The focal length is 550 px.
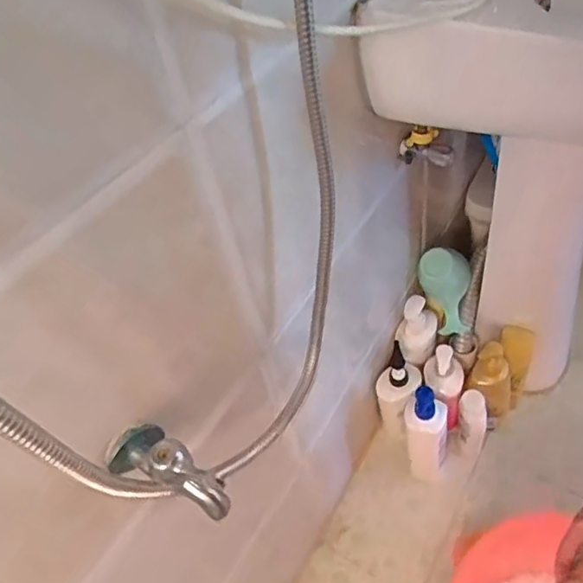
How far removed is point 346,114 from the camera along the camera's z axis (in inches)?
28.21

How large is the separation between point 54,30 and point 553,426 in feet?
3.556

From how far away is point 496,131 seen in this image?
550mm

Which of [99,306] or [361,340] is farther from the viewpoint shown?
[361,340]

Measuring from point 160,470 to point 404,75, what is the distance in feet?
1.369

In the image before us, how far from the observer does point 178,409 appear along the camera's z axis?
1.673ft

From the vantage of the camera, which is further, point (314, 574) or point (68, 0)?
point (314, 574)

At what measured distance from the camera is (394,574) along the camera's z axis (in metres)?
0.967

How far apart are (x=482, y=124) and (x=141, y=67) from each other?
1.187 feet

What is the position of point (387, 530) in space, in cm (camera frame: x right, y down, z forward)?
(17.4, 42.1, 102.7)

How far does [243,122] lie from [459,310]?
0.632 metres

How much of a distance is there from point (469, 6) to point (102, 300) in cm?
41.8

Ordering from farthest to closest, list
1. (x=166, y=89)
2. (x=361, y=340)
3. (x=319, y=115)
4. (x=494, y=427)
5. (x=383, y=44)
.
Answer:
(x=494, y=427)
(x=361, y=340)
(x=383, y=44)
(x=319, y=115)
(x=166, y=89)

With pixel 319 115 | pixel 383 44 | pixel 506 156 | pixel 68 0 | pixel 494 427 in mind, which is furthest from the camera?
pixel 494 427

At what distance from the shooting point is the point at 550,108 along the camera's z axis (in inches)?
19.02

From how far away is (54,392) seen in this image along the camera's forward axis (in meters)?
0.395

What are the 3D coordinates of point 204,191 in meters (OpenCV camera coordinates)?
(-0.068, -0.081, 0.447)

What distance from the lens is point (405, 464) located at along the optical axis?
1.063 metres

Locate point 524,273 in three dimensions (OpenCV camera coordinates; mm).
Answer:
(395, -29, 904)

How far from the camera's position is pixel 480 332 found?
3.344 ft

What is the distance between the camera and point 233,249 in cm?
50.2

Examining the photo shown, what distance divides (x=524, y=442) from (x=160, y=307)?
87.9 centimetres

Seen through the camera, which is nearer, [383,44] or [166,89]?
[166,89]
